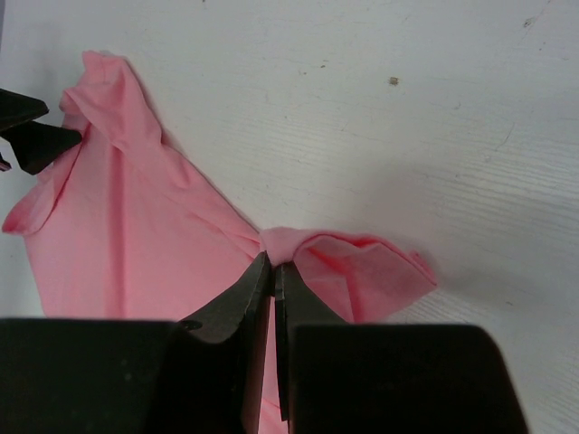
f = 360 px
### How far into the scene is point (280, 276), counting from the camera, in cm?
approx. 12 centimeters

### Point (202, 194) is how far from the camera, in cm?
approx. 32 centimeters

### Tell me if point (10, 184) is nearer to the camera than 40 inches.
yes

